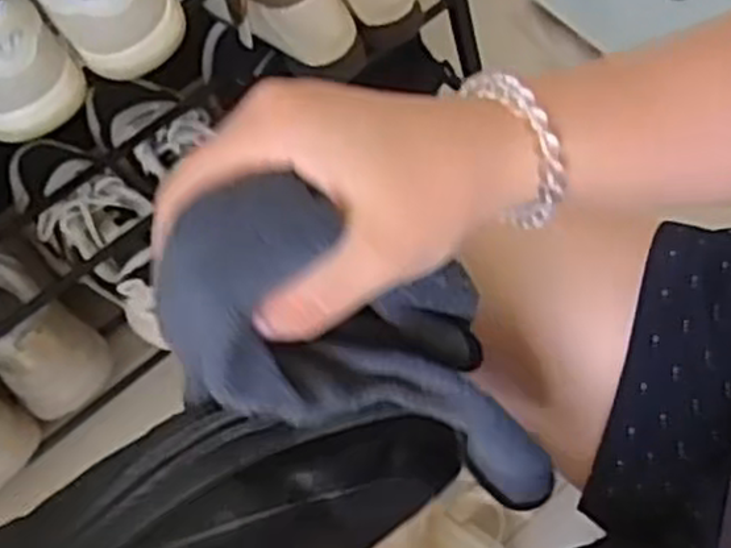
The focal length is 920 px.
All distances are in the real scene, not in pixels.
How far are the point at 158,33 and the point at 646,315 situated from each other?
1.376ft

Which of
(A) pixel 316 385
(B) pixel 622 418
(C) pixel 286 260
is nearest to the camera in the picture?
(C) pixel 286 260

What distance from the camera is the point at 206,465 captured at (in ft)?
1.066

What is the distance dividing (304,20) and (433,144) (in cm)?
57.6

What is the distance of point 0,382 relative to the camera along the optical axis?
89.6cm

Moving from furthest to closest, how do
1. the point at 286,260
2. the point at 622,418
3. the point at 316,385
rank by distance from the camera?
the point at 622,418 > the point at 316,385 > the point at 286,260

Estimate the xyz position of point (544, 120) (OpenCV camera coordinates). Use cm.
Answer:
(5.8, -4.9, 29.5)

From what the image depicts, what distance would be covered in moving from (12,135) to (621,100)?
0.506m

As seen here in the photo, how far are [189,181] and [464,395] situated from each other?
0.129 meters

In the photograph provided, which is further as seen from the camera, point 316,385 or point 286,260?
point 316,385

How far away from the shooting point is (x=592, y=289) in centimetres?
43.0

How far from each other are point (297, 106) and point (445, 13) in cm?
65.5

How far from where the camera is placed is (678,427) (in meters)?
0.424

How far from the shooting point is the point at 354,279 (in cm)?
28.0

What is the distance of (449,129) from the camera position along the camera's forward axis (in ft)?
0.956

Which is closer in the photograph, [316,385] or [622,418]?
[316,385]

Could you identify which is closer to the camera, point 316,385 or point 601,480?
point 316,385

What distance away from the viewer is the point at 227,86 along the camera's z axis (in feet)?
3.108

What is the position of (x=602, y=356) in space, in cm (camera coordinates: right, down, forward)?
(11.7, 4.0, 44.0)

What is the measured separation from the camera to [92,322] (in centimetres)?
96.7

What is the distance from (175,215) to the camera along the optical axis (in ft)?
0.911

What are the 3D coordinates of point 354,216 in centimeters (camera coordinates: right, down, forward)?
(-0.2, -1.7, 27.8)

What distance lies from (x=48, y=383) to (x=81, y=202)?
0.170m
